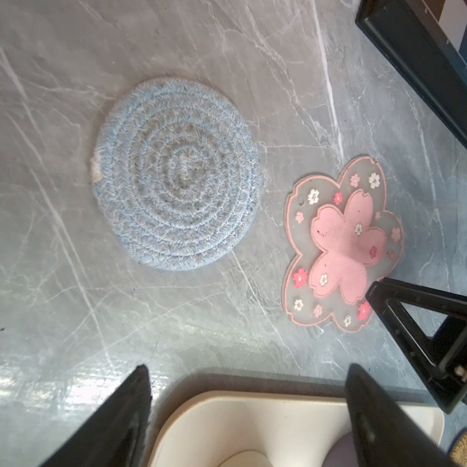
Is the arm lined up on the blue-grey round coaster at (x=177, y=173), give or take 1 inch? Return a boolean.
false

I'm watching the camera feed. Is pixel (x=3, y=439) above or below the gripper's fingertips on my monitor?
below

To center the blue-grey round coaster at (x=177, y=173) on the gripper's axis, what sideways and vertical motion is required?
left by 1.6 inches and up by 1.8 inches

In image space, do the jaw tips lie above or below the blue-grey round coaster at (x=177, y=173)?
below

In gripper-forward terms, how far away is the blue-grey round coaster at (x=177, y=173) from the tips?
about 3.8 inches

